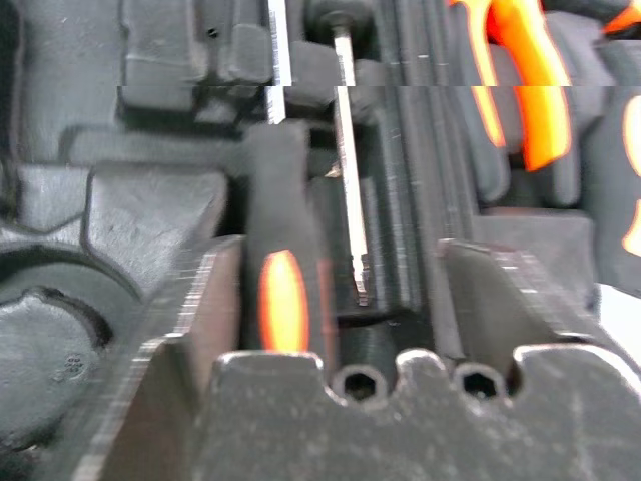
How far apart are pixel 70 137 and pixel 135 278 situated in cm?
5.1

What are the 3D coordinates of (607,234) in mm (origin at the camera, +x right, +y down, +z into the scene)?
(106, -2, 141)

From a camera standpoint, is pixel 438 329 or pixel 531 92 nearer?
pixel 438 329

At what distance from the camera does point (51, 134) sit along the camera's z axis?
0.11m

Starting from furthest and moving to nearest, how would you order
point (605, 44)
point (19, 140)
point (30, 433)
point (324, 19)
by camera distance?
point (605, 44), point (324, 19), point (19, 140), point (30, 433)

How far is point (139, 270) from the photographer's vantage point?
0.319ft

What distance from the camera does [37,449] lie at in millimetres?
86

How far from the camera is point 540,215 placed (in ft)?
0.44

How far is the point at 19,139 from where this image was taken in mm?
108

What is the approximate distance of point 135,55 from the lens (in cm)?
11.4

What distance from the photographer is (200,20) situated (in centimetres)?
12.3

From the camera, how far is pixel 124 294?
0.337 ft

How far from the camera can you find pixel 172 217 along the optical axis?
0.10 metres

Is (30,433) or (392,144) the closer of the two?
(30,433)

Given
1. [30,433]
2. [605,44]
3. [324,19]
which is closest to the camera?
[30,433]

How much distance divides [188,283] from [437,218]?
0.08 m

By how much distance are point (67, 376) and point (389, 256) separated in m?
0.09

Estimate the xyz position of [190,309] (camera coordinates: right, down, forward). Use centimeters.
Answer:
(-2.2, 1.2, 6.8)

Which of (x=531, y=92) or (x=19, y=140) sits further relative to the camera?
(x=531, y=92)

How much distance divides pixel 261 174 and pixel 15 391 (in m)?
0.08

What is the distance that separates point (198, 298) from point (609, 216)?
0.15 metres

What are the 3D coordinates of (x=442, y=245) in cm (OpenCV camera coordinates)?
(3.8, 0.1, 11.8)

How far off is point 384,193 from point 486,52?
0.266ft
